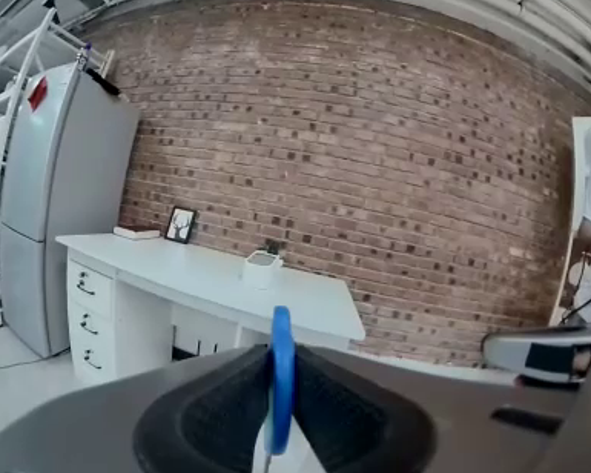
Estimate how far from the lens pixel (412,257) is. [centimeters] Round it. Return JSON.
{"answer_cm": 117}
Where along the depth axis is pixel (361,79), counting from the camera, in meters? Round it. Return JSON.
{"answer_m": 1.14}
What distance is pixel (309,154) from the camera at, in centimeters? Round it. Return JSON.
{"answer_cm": 119}
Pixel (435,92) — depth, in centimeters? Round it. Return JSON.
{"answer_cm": 111}
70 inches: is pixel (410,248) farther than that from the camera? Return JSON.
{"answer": false}
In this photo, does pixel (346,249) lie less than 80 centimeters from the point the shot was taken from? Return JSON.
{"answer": false}
